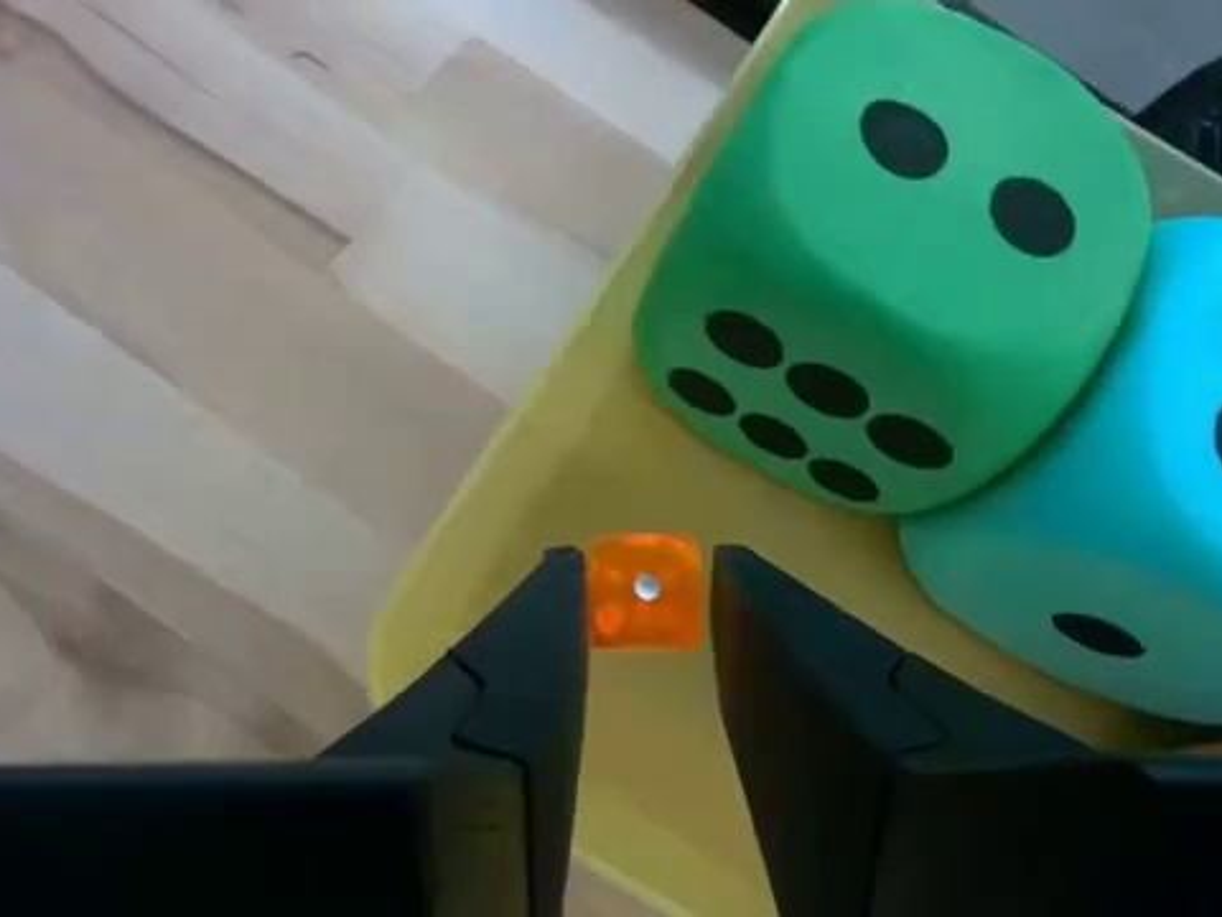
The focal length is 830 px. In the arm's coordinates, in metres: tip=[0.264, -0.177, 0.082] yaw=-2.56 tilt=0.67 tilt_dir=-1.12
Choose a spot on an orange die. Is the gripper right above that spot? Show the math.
Orange die: pixel (645, 569)
Spot straight below the gripper: (666, 596)
Error right in the image ~ -0.004 m
Error up in the image ~ 0.003 m
Image right, in the arm's axes = (cos(yaw), sin(yaw)) = (cos(-2.56), sin(-2.56)) = (-0.836, -0.549)
Image up, in the arm's axes = (-sin(yaw), cos(yaw)) = (0.549, -0.836)
Move = error right * image right + error up * image up = -0.004 * (-0.836, -0.549) + 0.003 * (0.549, -0.836) = (0.005, 0.000) m
New position = tip + move = (0.264, -0.177) + (0.005, 0.000) = (0.269, -0.177) m
Length of the move = sqrt(0.005**2 + 0.000**2) = 0.005 m
Lined up (within 0.02 m)? 0.005 < 0.02, so yes
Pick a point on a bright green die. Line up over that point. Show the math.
Bright green die: pixel (887, 296)
Spot straight below the gripper: (666, 596)
Error right in the image ~ 0.042 m
Error up in the image ~ 0.053 m
Image right, in the arm's axes = (cos(yaw), sin(yaw)) = (cos(-2.56), sin(-2.56)) = (-0.836, -0.549)
Image up, in the arm's axes = (-sin(yaw), cos(yaw)) = (0.549, -0.836)
Move = error right * image right + error up * image up = 0.042 * (-0.836, -0.549) + 0.053 * (0.549, -0.836) = (-0.006, -0.067) m
New position = tip + move = (0.264, -0.177) + (-0.006, -0.067) = (0.258, -0.244) m
Length of the move = sqrt((-0.006)**2 + (-0.067)**2) = 0.067 m
Lined up to begin with (within 0.02 m)? 0.067 >= 0.02, so no
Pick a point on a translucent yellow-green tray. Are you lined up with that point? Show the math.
Translucent yellow-green tray: pixel (594, 467)
Spot straight below the gripper: (666, 596)
Error right in the image ~ 0.000 m
Error up in the image ~ 0.044 m
Image right, in the arm's axes = (cos(yaw), sin(yaw)) = (cos(-2.56), sin(-2.56)) = (-0.836, -0.549)
Image up, in the arm's axes = (-sin(yaw), cos(yaw)) = (0.549, -0.836)
Move = error right * image right + error up * image up = 0.000 * (-0.836, -0.549) + 0.044 * (0.549, -0.836) = (0.024, -0.037) m
New position = tip + move = (0.264, -0.177) + (0.024, -0.037) = (0.288, -0.214) m
Length of the move = sqrt(0.024**2 + (-0.037)**2) = 0.044 m
Lined up (within 0.02 m)? 0.044 >= 0.02, so no
